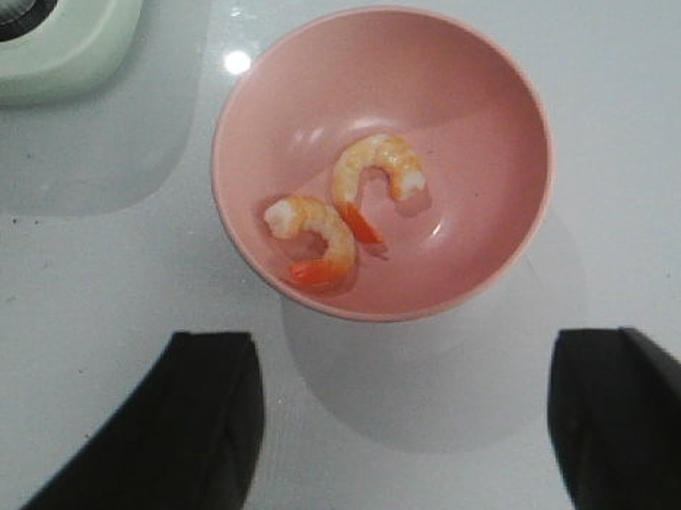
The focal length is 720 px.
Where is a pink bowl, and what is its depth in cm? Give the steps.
Position in the image: (411, 73)
Edges: (268, 49), (497, 278)
Span in pixels = sqrt((497 - 268)^2 + (278 - 49)^2) = 324 px
Real span: about 13.5 cm
Distance from the camera = focal length * real span / span in pixels = 720 * 13.5 / 324 = 30.0 cm
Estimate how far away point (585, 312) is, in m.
0.323
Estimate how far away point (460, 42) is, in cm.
31.0
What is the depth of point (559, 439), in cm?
10.8
